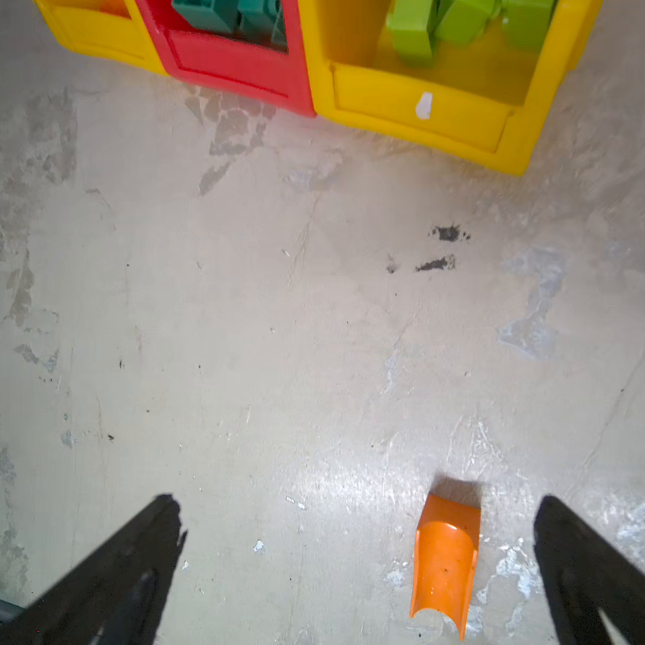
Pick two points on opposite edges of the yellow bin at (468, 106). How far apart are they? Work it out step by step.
True size ≈ 12.0 cm
Edge pixels: (310, 87), (558, 87)
Apparent size = 558 − 310 = 248 px
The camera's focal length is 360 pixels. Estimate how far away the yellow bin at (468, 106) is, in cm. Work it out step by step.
Depth = focal length × true size ÷ apparent size = 360 × 12.0 ÷ 248 = 17.4 cm
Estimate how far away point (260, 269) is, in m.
0.263
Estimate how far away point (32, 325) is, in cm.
36.1
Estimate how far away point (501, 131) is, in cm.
16.6
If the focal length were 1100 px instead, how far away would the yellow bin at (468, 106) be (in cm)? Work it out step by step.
Depth = focal length × true size ÷ apparent size = 1100 × 12.0 ÷ 248 = 53.2 cm
